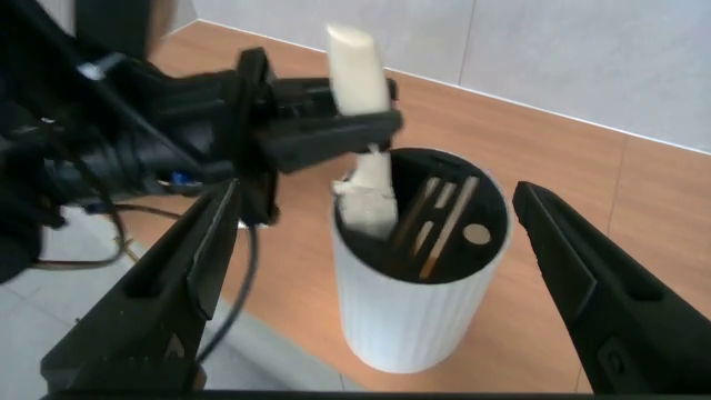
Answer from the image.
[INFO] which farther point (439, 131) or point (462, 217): point (439, 131)
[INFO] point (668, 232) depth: 52.5 cm
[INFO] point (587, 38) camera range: 56.7 cm
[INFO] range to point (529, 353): 41.6 cm
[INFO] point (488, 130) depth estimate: 68.2 cm
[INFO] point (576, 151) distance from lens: 63.2 cm
